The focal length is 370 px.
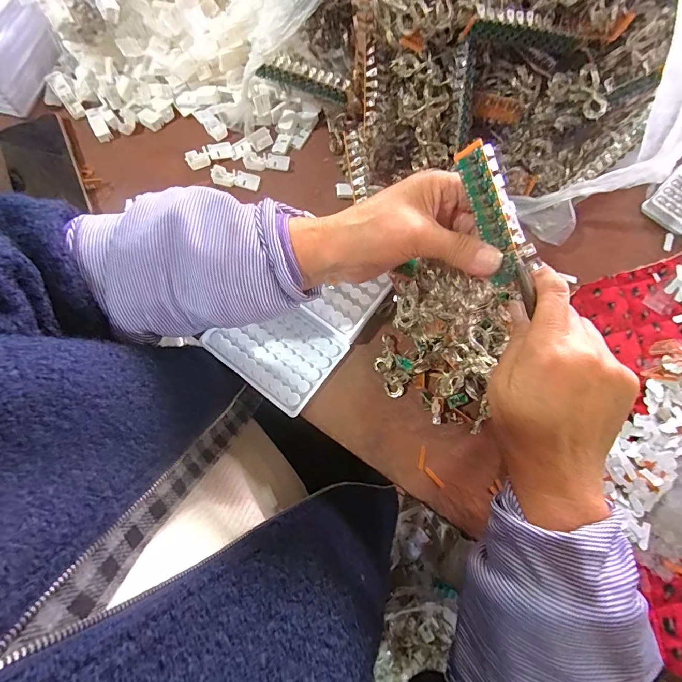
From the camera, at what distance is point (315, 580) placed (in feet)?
0.840

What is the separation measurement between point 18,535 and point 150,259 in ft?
0.569

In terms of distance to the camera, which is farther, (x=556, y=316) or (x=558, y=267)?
(x=558, y=267)

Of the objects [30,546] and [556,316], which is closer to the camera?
[30,546]

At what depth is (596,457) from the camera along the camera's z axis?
0.783 ft

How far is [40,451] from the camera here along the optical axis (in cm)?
19.9

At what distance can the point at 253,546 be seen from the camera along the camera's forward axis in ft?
0.904

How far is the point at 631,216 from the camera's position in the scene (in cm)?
44.2

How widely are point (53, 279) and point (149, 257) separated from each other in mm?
65

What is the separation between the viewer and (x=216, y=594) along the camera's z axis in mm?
230

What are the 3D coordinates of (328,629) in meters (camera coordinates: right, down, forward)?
(-0.008, 0.172, 0.223)

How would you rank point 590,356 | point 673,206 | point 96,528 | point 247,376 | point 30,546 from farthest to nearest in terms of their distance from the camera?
point 673,206 → point 247,376 → point 590,356 → point 96,528 → point 30,546

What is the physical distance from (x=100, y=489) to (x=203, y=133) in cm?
44.3

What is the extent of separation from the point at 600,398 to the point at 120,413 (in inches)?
11.80

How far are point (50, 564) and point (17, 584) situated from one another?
0.57 inches

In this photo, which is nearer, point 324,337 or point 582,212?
point 324,337

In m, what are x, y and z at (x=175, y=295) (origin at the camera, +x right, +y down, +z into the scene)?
(-0.122, -0.034, 0.275)

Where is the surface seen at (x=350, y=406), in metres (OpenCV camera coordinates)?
(0.010, 0.067, 0.382)

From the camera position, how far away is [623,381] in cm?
23.5

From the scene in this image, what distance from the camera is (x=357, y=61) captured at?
1.470ft

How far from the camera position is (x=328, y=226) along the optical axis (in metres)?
0.264

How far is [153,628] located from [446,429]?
0.274 metres

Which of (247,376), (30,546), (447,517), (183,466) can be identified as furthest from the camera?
(247,376)
